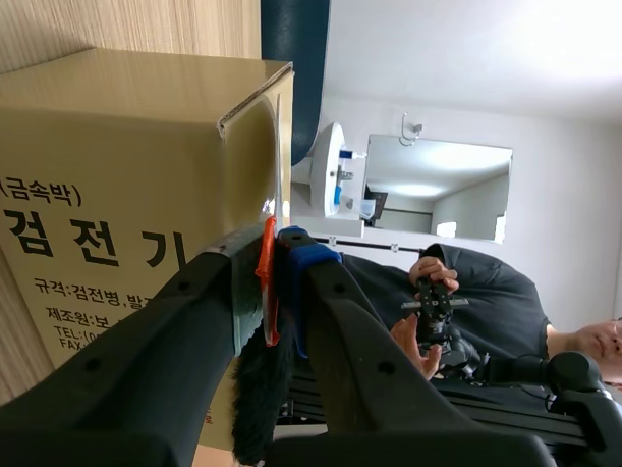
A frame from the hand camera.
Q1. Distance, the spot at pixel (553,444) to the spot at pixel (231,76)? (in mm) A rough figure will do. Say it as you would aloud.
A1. Nine hundred nine millimetres.

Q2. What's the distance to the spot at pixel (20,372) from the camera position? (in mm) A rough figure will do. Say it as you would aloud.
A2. One hundred eighty-three millimetres.

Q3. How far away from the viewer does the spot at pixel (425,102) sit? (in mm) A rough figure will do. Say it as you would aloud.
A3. Two thousand six hundred ten millimetres.

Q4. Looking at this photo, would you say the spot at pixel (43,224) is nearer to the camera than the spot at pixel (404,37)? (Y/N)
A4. Y.

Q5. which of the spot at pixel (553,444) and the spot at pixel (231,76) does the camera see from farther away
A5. The spot at pixel (553,444).

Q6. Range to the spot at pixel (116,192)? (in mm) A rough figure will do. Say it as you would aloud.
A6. One hundred thirty-two millimetres.

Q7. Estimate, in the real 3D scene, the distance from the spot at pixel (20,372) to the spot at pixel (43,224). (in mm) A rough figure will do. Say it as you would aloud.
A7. Eighty-four millimetres.

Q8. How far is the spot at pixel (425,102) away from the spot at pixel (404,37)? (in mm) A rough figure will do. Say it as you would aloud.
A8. Seven hundred seventy-three millimetres.

